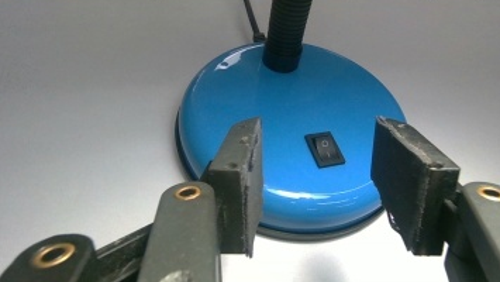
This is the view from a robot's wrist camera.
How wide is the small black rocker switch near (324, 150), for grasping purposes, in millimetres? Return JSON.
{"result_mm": 14}
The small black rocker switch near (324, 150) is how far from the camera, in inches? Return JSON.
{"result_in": 6.2}
